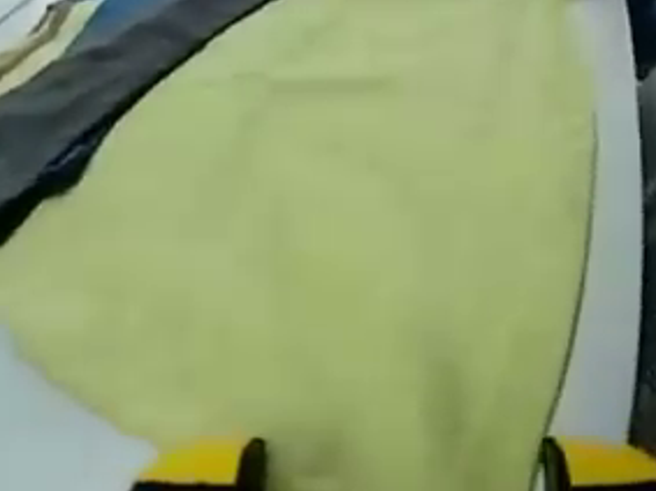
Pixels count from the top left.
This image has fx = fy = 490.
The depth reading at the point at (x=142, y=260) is 17.1 centimeters.
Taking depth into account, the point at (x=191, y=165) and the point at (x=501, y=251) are 12.9 centimeters apart.
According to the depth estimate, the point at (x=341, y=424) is 12.6 centimeters from the camera.
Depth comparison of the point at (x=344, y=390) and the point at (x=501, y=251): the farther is the point at (x=501, y=251).
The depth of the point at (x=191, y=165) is 19.9 centimeters.
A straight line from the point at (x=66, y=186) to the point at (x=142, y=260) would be 7.0 centimeters long.
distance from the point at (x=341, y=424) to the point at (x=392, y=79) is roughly 15.7 centimeters
